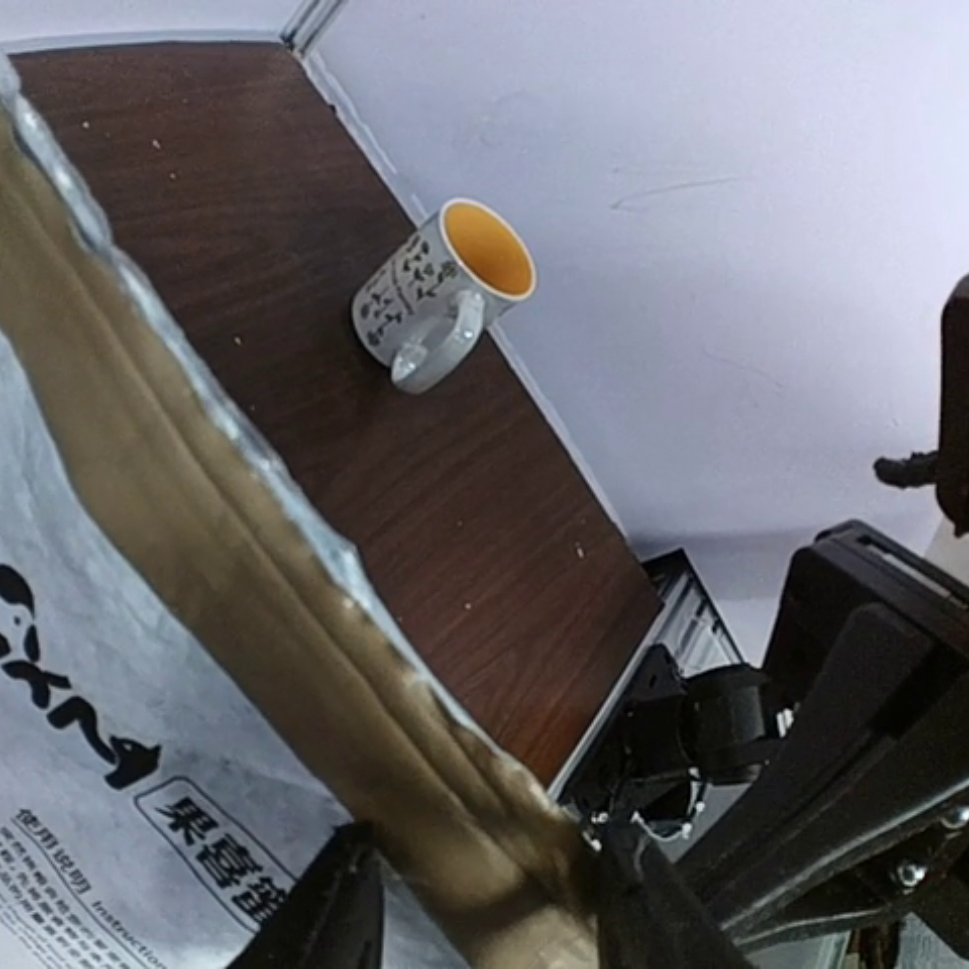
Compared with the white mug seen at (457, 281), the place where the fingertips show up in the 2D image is lower.
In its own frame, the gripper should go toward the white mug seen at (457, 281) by 2.2 cm to the left and 4.3 cm up.
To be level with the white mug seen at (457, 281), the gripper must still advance 38.8 cm.
